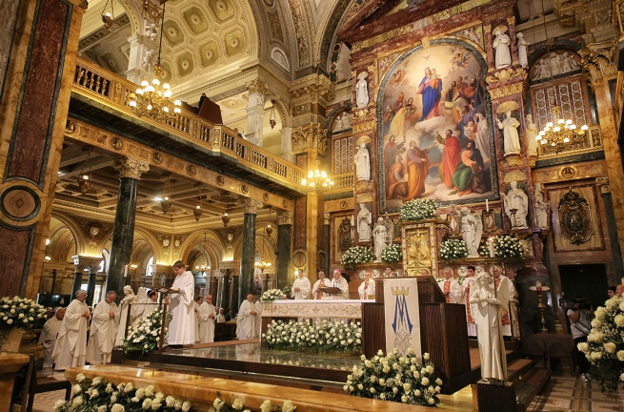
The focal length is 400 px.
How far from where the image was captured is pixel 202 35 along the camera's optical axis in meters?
17.2

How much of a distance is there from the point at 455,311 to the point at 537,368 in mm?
5535

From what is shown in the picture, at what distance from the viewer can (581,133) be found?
38.6 feet

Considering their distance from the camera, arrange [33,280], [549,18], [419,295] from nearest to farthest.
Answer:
[419,295] → [33,280] → [549,18]

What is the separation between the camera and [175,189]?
659 inches

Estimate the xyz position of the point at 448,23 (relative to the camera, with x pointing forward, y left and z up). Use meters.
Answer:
(14.02, -4.72, 6.32)

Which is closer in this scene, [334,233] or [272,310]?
[272,310]

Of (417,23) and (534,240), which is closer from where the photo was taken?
(534,240)

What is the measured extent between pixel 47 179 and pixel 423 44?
1246cm

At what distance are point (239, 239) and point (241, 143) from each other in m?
8.97

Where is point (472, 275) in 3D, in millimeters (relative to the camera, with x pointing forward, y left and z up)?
(10188, -4029, -1739)

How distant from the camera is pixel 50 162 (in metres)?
7.83

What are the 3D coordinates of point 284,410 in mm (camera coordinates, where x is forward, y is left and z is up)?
(2545, 174, -1285)

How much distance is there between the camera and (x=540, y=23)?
526 inches

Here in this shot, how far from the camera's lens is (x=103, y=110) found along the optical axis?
9828mm

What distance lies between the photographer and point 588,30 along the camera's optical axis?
12.0 m

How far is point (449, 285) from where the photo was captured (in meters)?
10.1

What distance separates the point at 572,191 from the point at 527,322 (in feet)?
13.5

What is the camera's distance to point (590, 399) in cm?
612

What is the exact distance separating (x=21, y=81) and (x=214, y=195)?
408 inches

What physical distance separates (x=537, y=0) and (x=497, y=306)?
14100mm

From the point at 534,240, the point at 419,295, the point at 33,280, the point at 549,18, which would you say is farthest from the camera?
the point at 549,18

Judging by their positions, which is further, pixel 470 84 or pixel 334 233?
pixel 334 233
